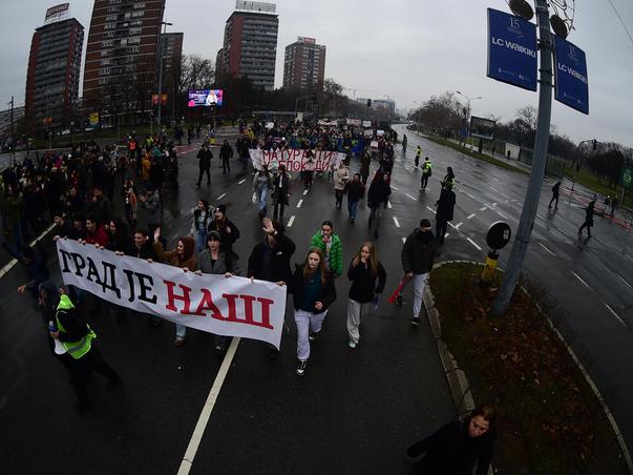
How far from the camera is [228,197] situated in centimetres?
1721

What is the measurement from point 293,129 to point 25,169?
3030 cm

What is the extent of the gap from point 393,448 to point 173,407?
2.83 meters

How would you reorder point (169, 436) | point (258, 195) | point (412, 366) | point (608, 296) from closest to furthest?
point (169, 436) → point (412, 366) → point (608, 296) → point (258, 195)

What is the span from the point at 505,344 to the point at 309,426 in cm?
401

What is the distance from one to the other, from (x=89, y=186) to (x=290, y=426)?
1717 cm

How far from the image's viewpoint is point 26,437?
15.0 ft

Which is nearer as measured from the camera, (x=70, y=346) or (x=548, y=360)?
(x=70, y=346)

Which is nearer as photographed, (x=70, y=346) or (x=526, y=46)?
(x=70, y=346)

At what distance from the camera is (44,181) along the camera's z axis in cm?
1264

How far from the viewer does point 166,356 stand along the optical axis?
616cm

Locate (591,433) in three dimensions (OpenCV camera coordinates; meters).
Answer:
(3.74, 2.67, 5.50)

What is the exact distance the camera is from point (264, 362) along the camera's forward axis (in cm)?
615

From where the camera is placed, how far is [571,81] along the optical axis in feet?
23.9

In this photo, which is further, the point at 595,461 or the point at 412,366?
the point at 412,366

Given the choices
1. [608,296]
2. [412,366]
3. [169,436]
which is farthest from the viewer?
[608,296]

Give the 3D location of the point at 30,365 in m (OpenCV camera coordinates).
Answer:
(-4.28, 1.91, 5.89)

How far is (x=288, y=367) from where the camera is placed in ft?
19.9

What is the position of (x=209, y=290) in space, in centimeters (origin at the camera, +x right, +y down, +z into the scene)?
(-160, 79, 593)

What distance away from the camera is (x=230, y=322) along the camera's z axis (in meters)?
5.98

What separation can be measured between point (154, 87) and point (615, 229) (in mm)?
68876

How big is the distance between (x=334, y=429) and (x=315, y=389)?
74 cm

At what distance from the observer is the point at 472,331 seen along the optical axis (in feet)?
24.0
